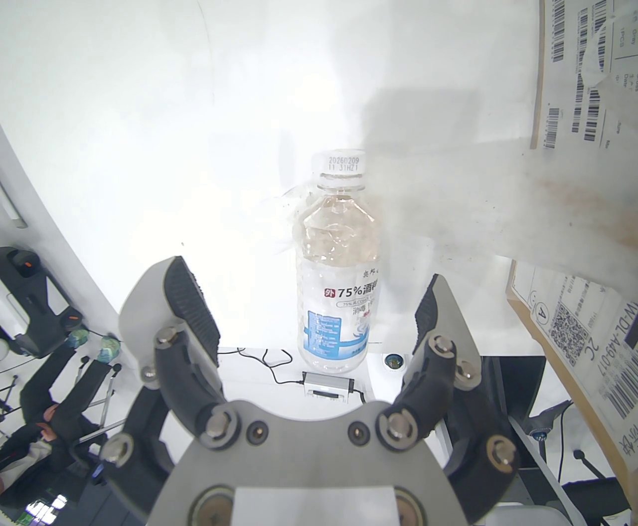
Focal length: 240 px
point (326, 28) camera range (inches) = 5
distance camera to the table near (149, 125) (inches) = 7
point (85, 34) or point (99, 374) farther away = point (99, 374)
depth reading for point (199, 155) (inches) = 8
